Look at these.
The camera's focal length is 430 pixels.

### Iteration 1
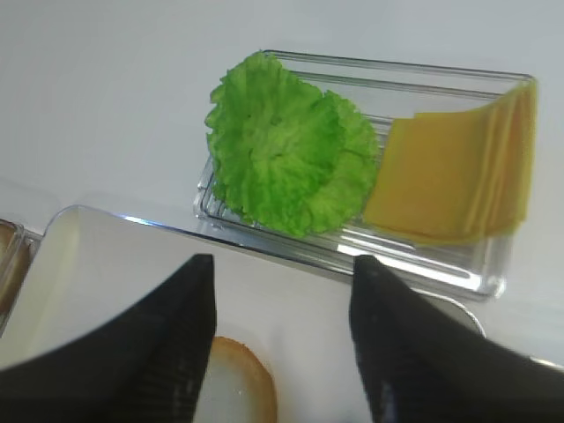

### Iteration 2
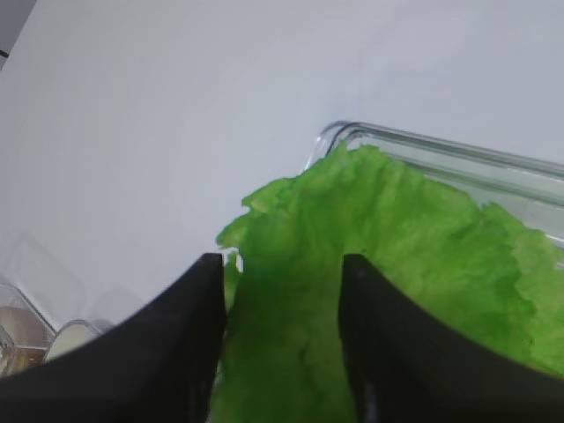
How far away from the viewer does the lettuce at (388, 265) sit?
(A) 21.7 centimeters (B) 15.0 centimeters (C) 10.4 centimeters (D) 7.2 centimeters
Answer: B
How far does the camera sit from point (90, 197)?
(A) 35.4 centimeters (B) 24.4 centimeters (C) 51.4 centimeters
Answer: A
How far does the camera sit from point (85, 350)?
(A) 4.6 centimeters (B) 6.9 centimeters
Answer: B
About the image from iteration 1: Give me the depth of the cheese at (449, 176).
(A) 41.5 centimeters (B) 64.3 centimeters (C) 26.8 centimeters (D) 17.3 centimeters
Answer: C
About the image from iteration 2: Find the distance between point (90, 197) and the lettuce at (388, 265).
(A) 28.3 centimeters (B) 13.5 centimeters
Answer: A
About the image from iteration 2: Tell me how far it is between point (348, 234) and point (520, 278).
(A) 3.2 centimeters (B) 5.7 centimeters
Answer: B
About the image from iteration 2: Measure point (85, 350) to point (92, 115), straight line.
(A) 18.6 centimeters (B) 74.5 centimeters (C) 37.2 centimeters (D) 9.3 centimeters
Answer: C
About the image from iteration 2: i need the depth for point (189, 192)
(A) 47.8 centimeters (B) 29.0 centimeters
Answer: B
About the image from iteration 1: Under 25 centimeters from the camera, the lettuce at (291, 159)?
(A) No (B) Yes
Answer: A
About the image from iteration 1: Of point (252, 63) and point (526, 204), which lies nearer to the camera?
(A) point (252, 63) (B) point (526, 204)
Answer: B
